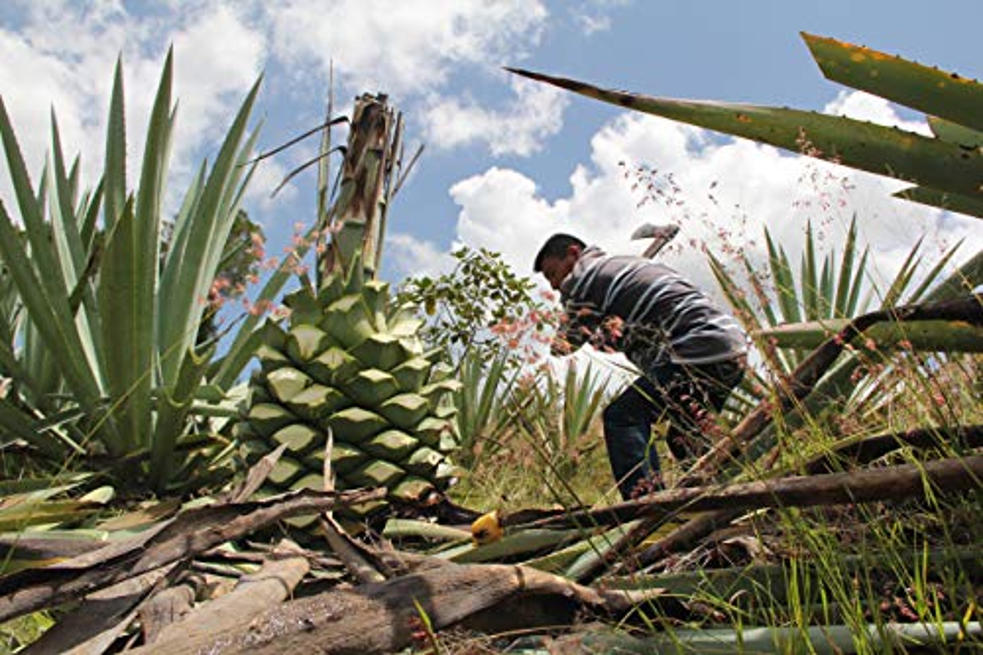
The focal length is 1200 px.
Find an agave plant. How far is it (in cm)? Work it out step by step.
Location: (354, 353)
Edges: (362, 97), (362, 510)
Apparent size = 510 - 97 = 413 px
Real size ~ 112.8 cm
Distance from the camera = focal length * real size / apparent size = 1200 * 112.8 / 413 = 327.7 cm
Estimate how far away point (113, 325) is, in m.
3.214
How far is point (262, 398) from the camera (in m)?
3.236
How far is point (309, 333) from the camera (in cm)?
325.4
